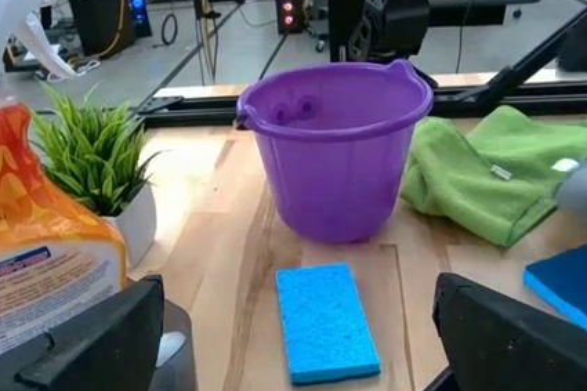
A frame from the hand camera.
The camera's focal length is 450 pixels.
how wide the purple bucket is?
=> around 13.9cm
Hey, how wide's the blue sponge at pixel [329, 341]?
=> around 6.0cm
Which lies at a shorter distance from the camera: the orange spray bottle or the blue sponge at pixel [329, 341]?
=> the orange spray bottle
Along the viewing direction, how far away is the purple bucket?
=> around 47.1cm
